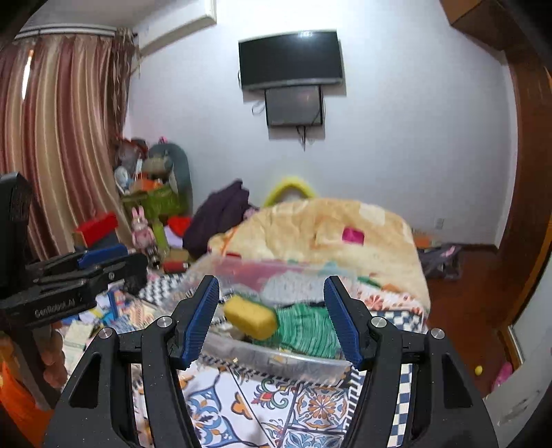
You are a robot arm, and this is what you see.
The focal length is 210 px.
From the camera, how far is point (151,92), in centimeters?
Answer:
153.5
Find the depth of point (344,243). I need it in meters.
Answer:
0.700
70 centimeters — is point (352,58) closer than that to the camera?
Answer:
No.
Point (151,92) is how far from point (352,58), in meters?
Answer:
1.818
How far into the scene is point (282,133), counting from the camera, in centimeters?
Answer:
147.2
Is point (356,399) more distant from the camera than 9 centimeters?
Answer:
Yes.
